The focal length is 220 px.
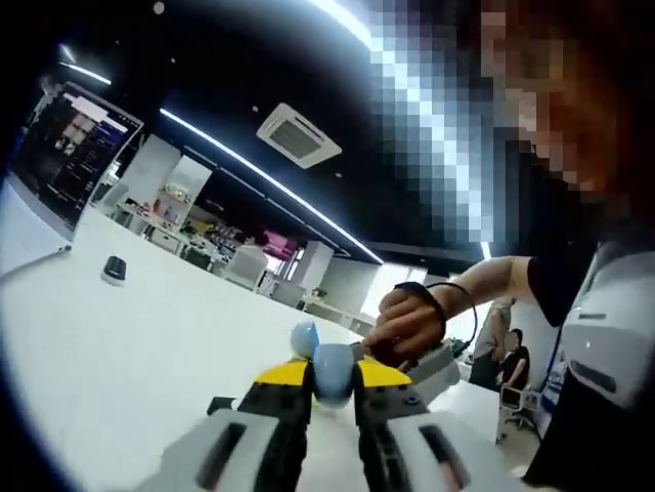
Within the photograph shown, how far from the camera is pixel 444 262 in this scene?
4408 millimetres

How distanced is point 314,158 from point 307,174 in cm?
77.9

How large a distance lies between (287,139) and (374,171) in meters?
1.218

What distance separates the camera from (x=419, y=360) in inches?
7.61

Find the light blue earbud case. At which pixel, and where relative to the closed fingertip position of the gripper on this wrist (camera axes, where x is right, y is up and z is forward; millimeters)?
[330, 370], offset (2, -6, -26)

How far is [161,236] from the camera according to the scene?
2086 millimetres

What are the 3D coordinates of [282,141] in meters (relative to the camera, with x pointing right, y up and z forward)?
(-0.635, 1.527, 2.459)

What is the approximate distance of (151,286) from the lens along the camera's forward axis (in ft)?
1.038

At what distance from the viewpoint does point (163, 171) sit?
3402 millimetres

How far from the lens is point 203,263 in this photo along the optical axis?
3222 mm

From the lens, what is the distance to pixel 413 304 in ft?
0.771

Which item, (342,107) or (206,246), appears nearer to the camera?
(342,107)

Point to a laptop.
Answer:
(56, 169)

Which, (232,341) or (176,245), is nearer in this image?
(232,341)

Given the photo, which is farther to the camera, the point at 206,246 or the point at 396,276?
the point at 396,276

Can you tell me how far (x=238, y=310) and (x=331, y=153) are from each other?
2333mm

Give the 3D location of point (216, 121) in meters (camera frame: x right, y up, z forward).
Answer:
(-1.786, 2.133, 2.475)

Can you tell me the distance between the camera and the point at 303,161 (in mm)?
2760

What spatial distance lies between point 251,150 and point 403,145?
245.0 cm
